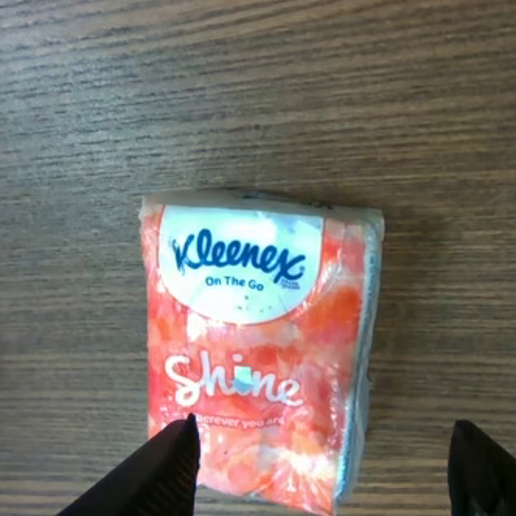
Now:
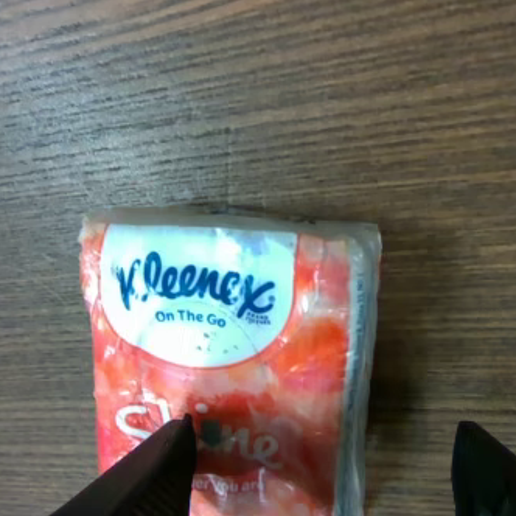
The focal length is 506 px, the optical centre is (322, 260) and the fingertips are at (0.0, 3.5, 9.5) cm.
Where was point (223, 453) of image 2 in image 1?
[251, 395]
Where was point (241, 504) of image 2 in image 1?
[266, 435]
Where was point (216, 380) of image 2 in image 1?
[251, 334]
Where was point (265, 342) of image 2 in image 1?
[294, 304]
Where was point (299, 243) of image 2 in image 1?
[325, 225]
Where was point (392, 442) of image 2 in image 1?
[385, 387]
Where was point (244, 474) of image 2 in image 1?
[269, 412]
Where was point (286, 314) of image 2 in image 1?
[313, 281]
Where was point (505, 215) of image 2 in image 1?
[484, 206]
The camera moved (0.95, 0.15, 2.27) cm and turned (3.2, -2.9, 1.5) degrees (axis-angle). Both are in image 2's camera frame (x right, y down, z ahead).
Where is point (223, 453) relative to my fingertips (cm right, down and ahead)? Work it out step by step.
In image 1: (251, 395)
Lens distortion: small
Corrected for the turn = (251, 395) rotated by (-3.2, 2.9, -1.5) degrees = (280, 426)
Parallax in x = 280 - 223 = 57 px
Pixels from centre = 280 - 322 = -42 px
Depth = (focal length * move right - pixels from centre * move ahead) / parallax = (506 * 0.95 - (-42) * 2.27) / 57 = (480.7 - (-95.34)) / 57 = 576.04 / 57 = 10.1 cm
Right of the camera = (x - centre x) * depth / focal length = (223 - 322) * 10.1 / 506 = -2.0 cm
Down from the camera = (y - centre y) * depth / focal length = (453 - 260) * 10.1 / 506 = 3.9 cm
From the fingertips = (right, down, depth) - fingertips = (-2.0, 3.9, 10.1) - (0.0, 3.5, 9.5) = (-2.0, 0.4, 0.6) cm
If I closed now, would that point be between the fingertips? yes
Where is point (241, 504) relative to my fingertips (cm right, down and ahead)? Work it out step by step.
In image 1: (266, 435)
Lens distortion: small
Corrected for the turn = (266, 435) rotated by (-3.2, 2.9, -1.5) degrees = (296, 468)
Parallax in x = 296 - 241 = 55 px
Pixels from centre = 296 - 322 = -26 px
Depth = (focal length * move right - pixels from centre * move ahead) / parallax = (506 * 0.95 - (-26) * 2.27) / 55 = (480.7 - (-59.02)) / 55 = 539.72 / 55 = 9.8 cm
Right of the camera = (x - centre x) * depth / focal length = (241 - 322) * 9.8 / 506 = -1.6 cm
Down from the camera = (y - centre y) * depth / focal length = (504 - 260) * 9.8 / 506 = 4.7 cm
From the fingertips = (right, down, depth) - fingertips = (-1.6, 4.7, 9.8) - (0.0, 3.5, 9.5) = (-1.6, 1.2, 0.3) cm
If I closed now, would that point be between the fingertips? maybe
